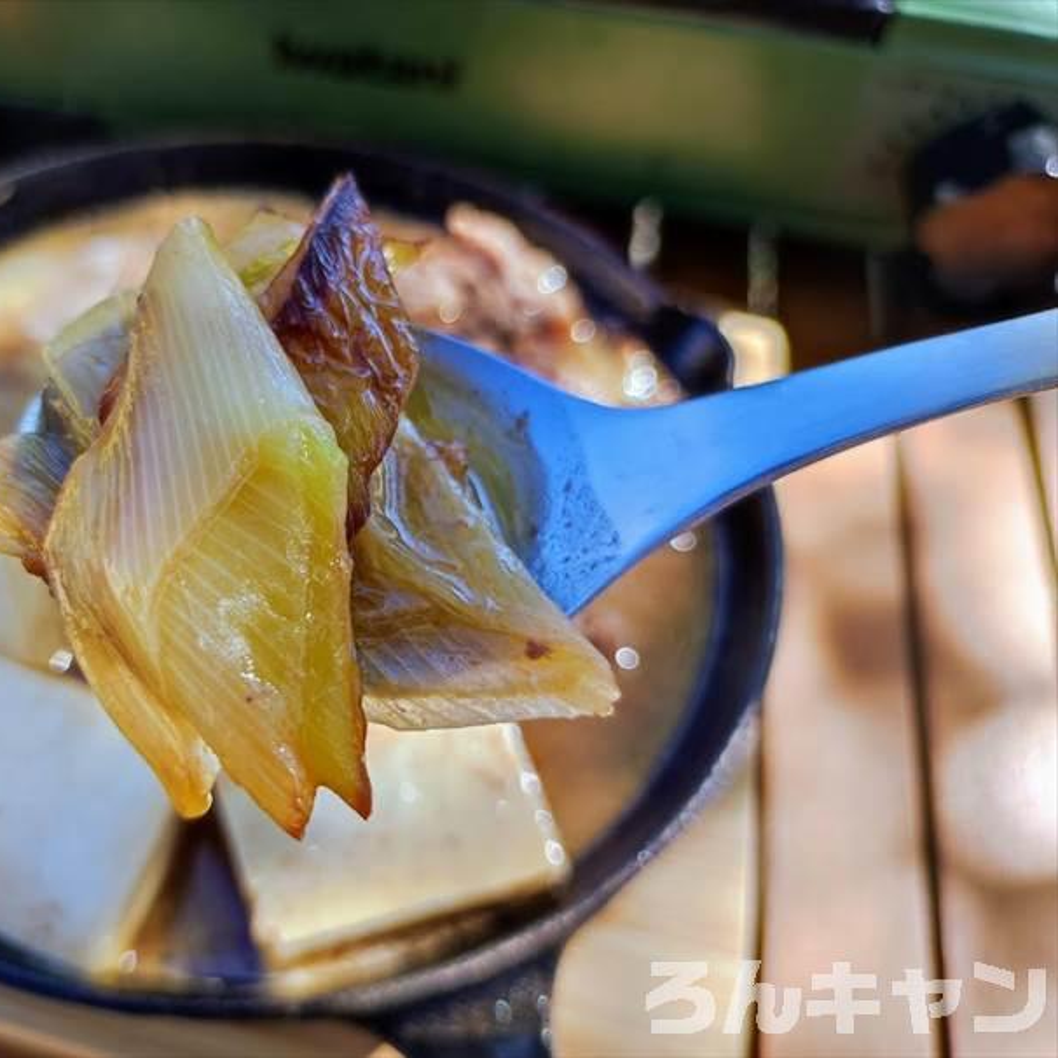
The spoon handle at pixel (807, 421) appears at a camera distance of 28.4cm.
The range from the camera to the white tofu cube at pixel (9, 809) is 30.8cm.
